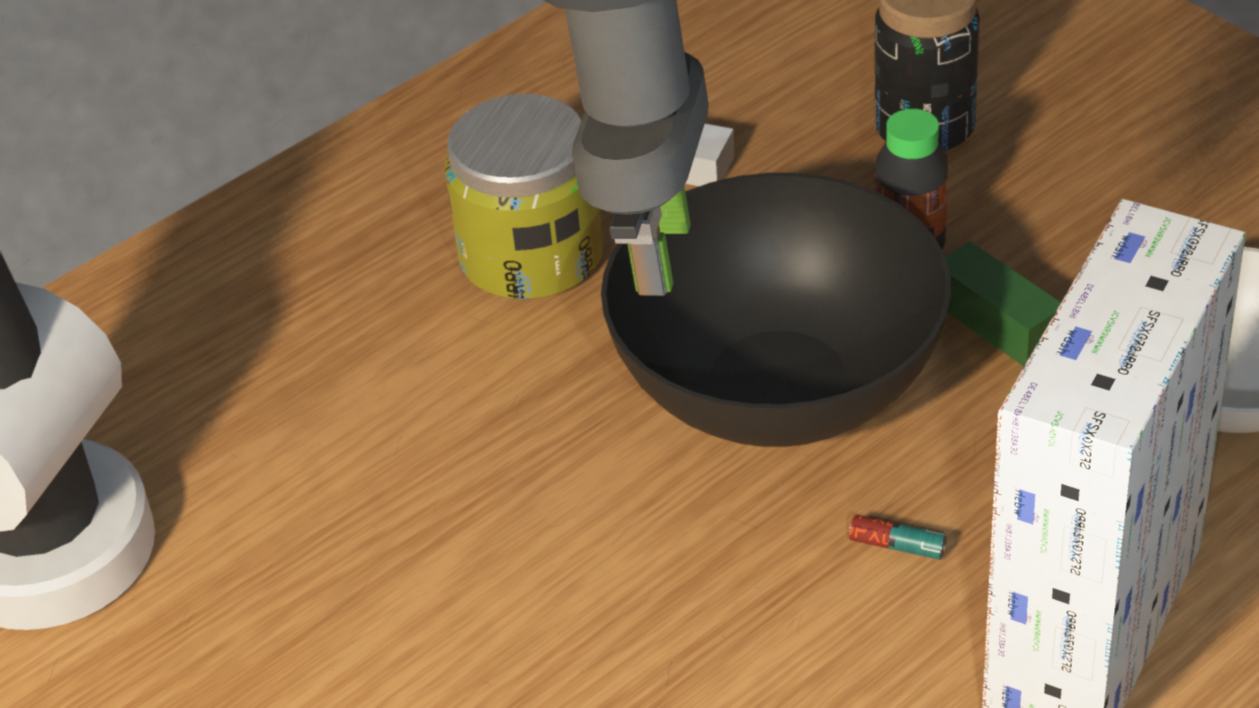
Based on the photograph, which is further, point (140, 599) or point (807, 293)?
point (807, 293)

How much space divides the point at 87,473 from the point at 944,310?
0.47 meters

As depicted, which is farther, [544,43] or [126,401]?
[544,43]

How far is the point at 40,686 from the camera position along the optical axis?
1.28m

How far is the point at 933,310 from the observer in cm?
136.6

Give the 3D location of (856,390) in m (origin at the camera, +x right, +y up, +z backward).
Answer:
(0.119, -0.019, -1.289)

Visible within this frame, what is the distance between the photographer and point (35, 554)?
1299mm

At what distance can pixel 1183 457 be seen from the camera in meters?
1.17

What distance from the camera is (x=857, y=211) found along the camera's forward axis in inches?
55.71

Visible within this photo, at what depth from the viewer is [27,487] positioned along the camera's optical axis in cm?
122.6

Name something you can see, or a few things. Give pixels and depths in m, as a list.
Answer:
- bowl [783, 309]: 1.437 m
- jar [521, 198]: 1.414 m

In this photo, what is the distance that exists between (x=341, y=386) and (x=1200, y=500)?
49.4 centimetres

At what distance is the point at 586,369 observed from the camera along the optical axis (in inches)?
56.05

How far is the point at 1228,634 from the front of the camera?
1.25 meters

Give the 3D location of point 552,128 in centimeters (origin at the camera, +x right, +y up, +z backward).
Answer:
(-4.5, 13.2, -143.5)

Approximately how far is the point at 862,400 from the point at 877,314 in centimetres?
12.7

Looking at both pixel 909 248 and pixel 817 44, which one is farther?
pixel 817 44

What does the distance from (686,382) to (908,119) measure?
20.3 cm
